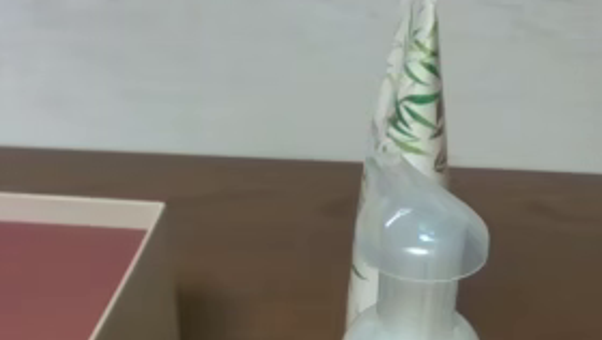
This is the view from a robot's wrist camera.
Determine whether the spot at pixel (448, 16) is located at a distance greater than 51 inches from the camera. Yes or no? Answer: no
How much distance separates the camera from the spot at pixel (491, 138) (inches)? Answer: 23.6
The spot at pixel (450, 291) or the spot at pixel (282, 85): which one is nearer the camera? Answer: spot at pixel (450, 291)
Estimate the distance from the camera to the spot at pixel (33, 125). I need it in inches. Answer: 24.9
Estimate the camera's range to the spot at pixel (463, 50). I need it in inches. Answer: 22.4
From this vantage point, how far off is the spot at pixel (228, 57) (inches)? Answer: 23.3
